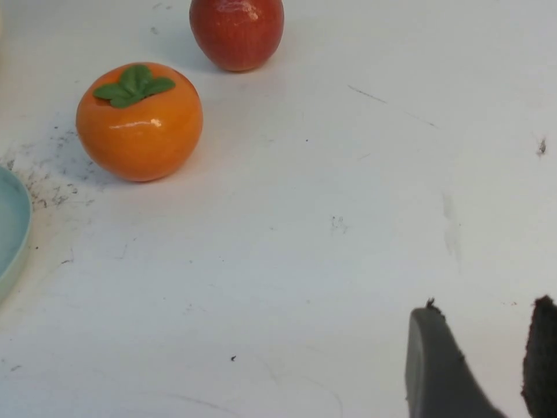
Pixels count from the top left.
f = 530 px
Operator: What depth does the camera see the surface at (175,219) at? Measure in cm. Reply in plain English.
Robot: In camera coordinates, the surface at (175,219) has a depth of 33.2 centimetres.
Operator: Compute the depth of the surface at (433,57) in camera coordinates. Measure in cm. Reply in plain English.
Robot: The camera sees the surface at (433,57) at a depth of 46.1 centimetres.
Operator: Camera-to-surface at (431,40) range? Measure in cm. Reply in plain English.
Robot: The camera sees the surface at (431,40) at a depth of 48.5 centimetres.
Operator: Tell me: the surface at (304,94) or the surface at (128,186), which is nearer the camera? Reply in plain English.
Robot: Depth-wise, of the surface at (304,94) and the surface at (128,186), the nearer is the surface at (128,186).
